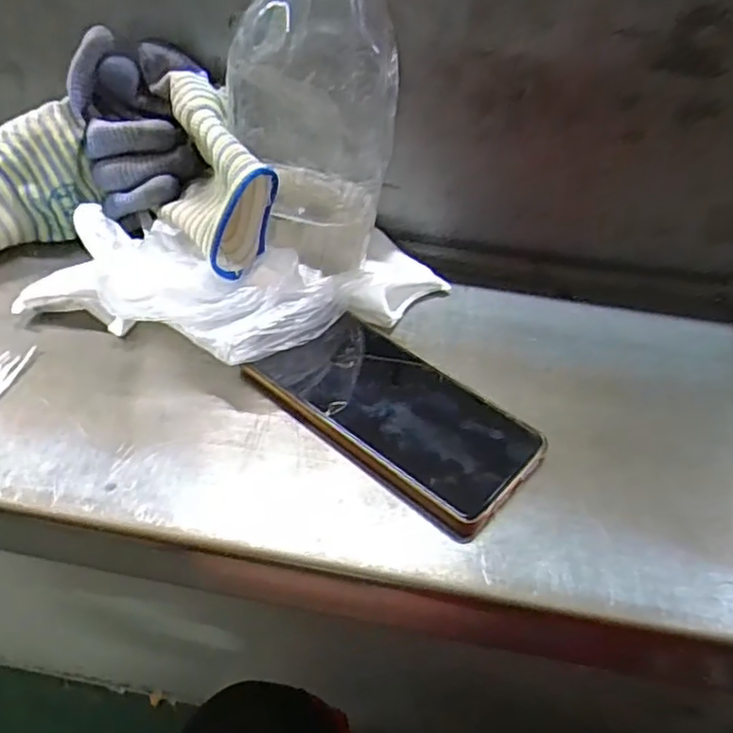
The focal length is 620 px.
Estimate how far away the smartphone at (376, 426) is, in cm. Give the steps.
Edge pixels: (270, 355), (491, 518)
Physical size parallel to the image plane ≈ 15.2 cm
Size in the image = sqrt((491 - 270)^2 + (518 - 355)^2) = 275 px
Distance from the camera = focal length * physical size / size in the image = 620 * 15.2 / 275 = 34.3 cm
